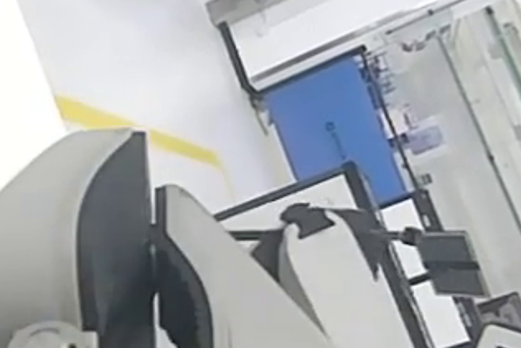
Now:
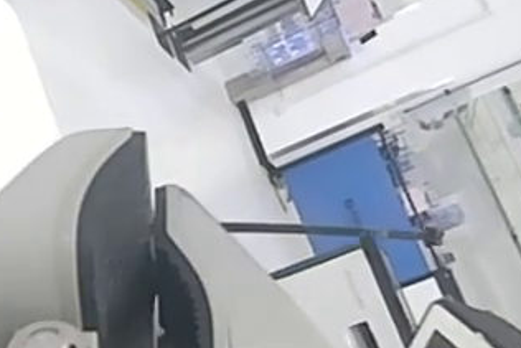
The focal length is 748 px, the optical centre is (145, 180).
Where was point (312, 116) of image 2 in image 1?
[294, 37]
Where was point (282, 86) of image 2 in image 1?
[264, 7]
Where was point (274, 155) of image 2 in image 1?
[255, 78]
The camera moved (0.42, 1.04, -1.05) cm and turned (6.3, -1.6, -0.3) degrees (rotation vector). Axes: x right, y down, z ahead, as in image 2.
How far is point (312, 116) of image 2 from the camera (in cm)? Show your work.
Same point in image 1: (294, 37)
Lens distortion: small
With the camera's turn undone = (294, 37) rotated by (-6.3, 1.6, 0.3) degrees = (314, 121)
Parallax in y = 121 - 116 = 5 px, too small to triangulate
Depth by eye: about 369.4 cm
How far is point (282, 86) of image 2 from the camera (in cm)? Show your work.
Same point in image 1: (264, 7)
Lens distortion: small
With the camera's turn undone = (264, 7) rotated by (-6.3, 1.6, 0.3) degrees = (284, 92)
Parallax in y = 92 - 86 = 6 px, too small to triangulate
Depth by eye: about 383.8 cm
